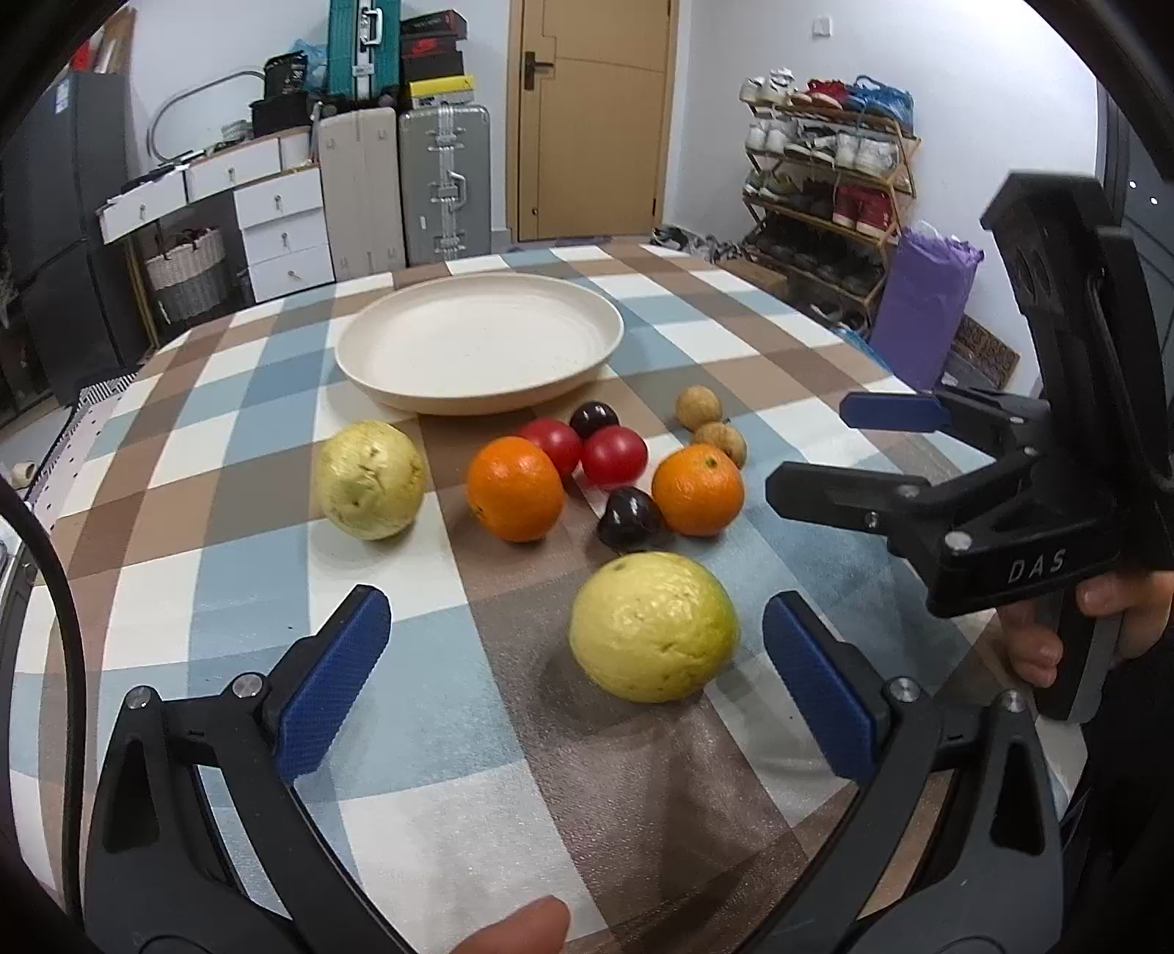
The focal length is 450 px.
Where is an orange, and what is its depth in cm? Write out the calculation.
Pixel: (511, 485)
Endpoints: (476, 454), (553, 525)
Apparent size = √((553 − 476)² + (525 − 454)²) = 105 px
Real size ≈ 4.1 cm
Distance from the camera = focal length × real size ÷ apparent size = 450 × 4.1 ÷ 105 = 17.6 cm
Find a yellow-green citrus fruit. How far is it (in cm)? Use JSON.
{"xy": [654, 621], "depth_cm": 11.9}
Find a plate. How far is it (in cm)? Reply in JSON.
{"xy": [495, 343], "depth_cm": 31.7}
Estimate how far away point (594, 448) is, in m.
0.20
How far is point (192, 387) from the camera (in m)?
0.28
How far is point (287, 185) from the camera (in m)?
1.15
